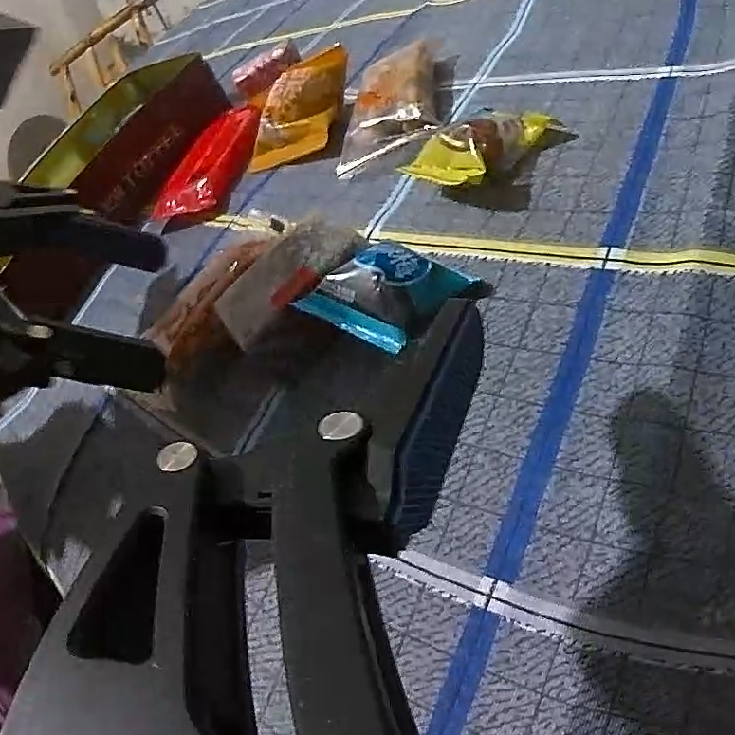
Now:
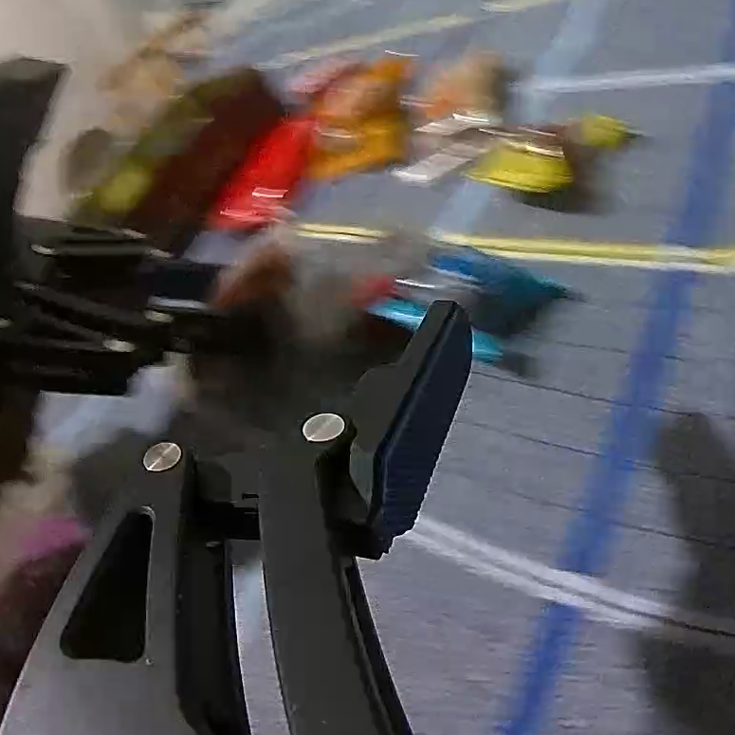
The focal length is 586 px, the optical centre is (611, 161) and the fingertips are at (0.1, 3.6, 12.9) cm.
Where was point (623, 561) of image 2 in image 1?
[544, 567]
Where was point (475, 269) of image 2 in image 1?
[400, 265]
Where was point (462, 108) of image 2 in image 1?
[399, 102]
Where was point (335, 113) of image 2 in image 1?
[273, 104]
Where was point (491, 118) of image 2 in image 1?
[427, 112]
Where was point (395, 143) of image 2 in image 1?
[329, 136]
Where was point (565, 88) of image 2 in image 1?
[503, 84]
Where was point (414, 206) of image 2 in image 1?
[345, 200]
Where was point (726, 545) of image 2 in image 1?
[648, 553]
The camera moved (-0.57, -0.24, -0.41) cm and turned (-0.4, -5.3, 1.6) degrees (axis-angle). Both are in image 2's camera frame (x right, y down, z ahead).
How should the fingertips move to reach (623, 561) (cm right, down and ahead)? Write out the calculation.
Match in image 1: (544, 567)
Lens distortion: too large to triangulate
Depth by eye ≈ 11.8 cm
Right of the camera ≈ 0.3 cm
Down from the camera ≈ 9.7 cm
From the fingertips = (right, down, depth) - fingertips = (0.3, 9.7, 11.8) - (0.1, 3.6, 12.9) = (0.2, 6.1, -1.1) cm
Between the fingers? no
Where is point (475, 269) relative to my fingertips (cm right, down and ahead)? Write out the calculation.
Match in image 1: (400, 265)
Lens distortion: too large to triangulate
Depth by eye ≈ 18.4 cm
Right of the camera ≈ -4.4 cm
Down from the camera ≈ 3.5 cm
From the fingertips = (right, down, depth) - fingertips = (-4.4, 3.5, 18.4) - (0.1, 3.6, 12.9) = (-4.5, -0.1, 5.5) cm
Between the fingers? no
